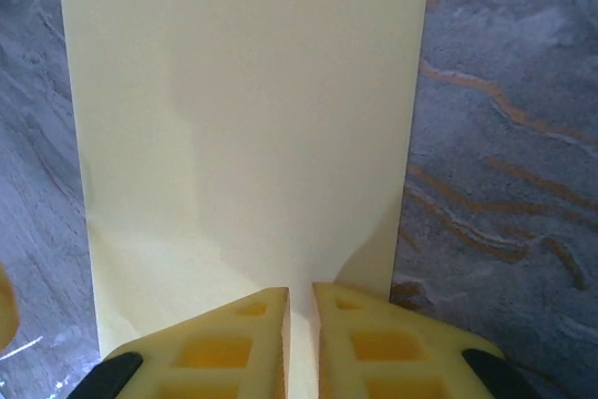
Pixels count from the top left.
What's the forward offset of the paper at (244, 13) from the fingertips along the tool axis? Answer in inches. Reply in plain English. Looking down the gripper's axis, the fingertips are behind the paper at (244, 13) by 0.9 inches.
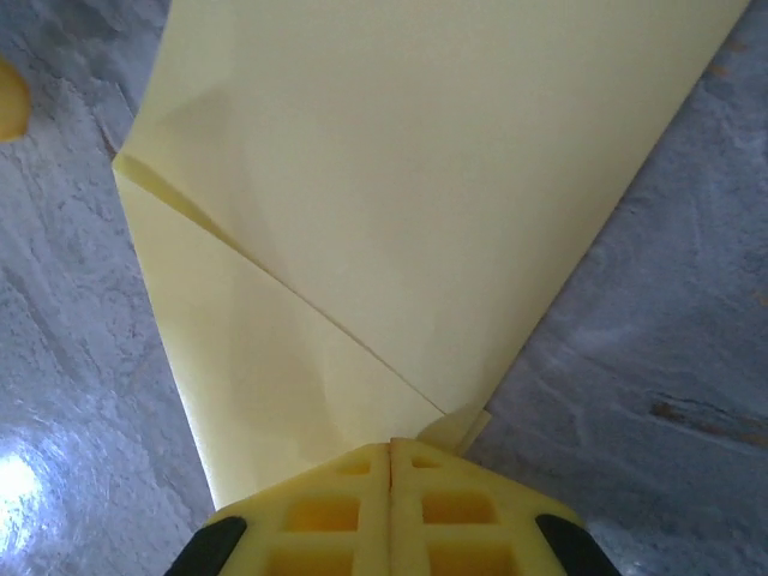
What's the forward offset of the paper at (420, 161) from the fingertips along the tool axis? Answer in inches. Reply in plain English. Looking down the gripper's axis, the fingertips are behind the paper at (420, 161) by 0.7 inches.
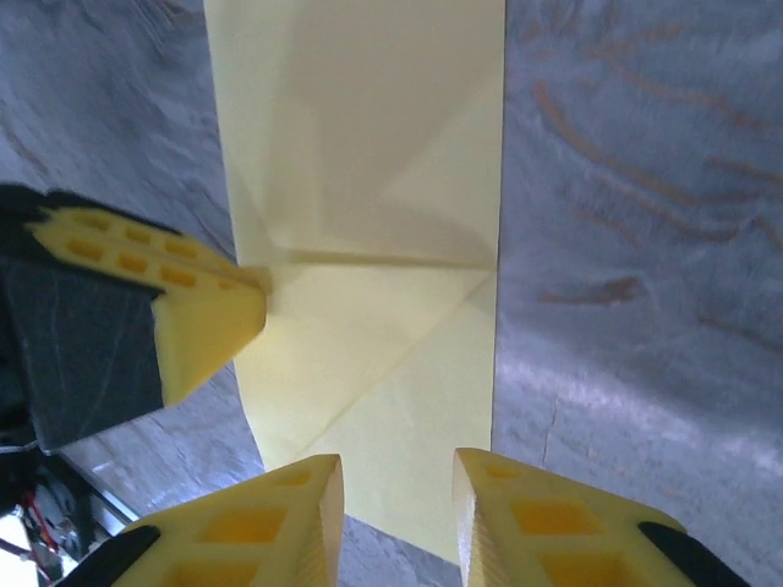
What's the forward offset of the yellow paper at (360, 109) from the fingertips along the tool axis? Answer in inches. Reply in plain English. Looking down the gripper's axis, the fingertips are behind the yellow paper at (360, 109) by 3.0 inches.
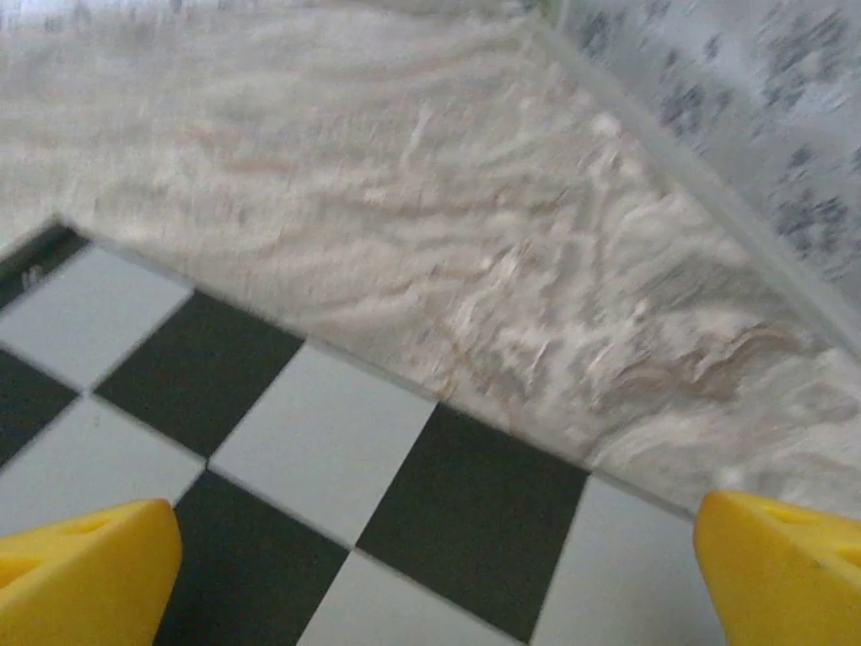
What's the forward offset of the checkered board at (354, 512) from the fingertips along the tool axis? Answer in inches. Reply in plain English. Looking down the gripper's axis, the fingertips are behind the checkered board at (354, 512) by 0.7 inches.
